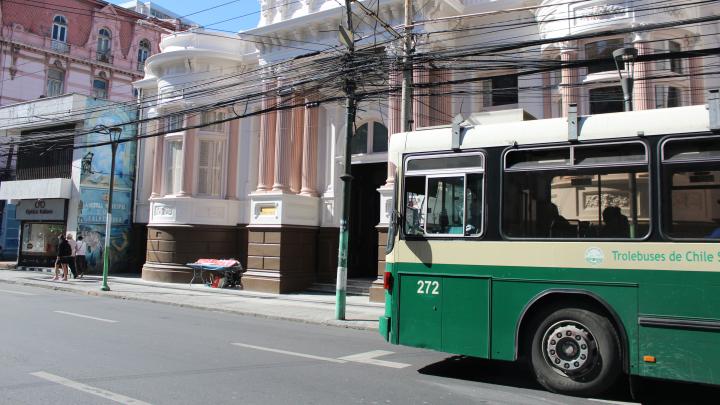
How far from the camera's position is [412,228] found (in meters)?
7.37

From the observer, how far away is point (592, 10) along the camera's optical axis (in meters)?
14.0

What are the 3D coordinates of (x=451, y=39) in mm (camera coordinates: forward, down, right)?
(16500, -4812, 2701)

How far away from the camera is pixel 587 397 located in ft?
19.9

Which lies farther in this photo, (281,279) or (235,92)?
(235,92)

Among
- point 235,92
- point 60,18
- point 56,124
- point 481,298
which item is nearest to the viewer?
point 481,298

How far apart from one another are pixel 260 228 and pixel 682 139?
48.4 feet

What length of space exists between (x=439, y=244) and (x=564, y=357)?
6.41ft

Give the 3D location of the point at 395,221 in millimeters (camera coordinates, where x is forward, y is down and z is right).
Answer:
(7391, 251, 469)

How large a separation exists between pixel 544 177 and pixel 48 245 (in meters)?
26.7

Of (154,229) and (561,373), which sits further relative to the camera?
(154,229)

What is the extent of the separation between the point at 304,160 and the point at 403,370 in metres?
13.1

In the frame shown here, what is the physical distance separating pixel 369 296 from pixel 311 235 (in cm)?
372

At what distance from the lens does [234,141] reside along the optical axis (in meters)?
22.2

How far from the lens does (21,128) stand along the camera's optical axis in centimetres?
2772

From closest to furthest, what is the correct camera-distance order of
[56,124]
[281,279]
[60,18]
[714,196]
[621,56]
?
1. [714,196]
2. [621,56]
3. [281,279]
4. [56,124]
5. [60,18]

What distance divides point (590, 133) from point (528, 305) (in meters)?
2.08

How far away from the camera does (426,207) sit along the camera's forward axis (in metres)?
7.29

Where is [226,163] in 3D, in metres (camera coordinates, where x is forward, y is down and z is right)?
(22.28, -1.55, -5.32)

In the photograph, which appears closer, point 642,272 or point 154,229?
point 642,272

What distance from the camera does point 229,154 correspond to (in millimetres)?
22188

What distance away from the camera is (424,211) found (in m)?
7.31

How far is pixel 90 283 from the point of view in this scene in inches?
799
